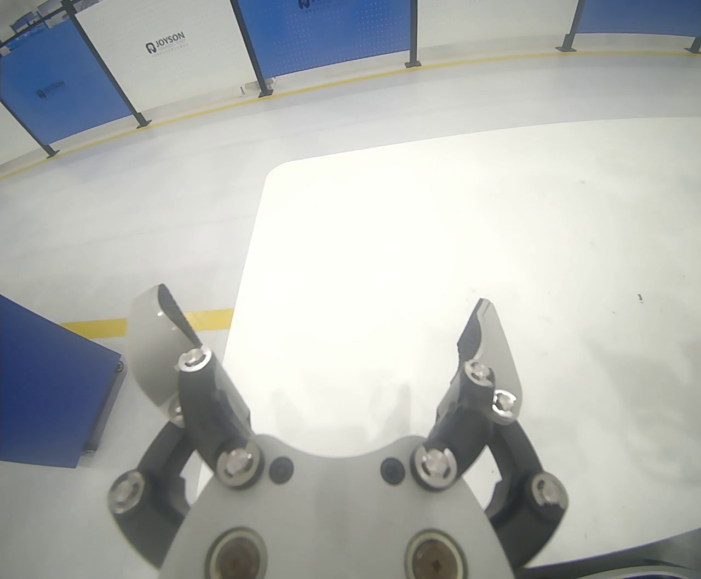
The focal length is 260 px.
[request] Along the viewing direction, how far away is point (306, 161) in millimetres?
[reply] Roughly 534 millimetres.
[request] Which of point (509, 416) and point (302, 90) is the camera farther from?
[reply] Point (302, 90).
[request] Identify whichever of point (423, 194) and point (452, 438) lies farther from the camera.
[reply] Point (423, 194).
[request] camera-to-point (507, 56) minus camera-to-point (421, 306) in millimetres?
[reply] Roughly 1933 millimetres.
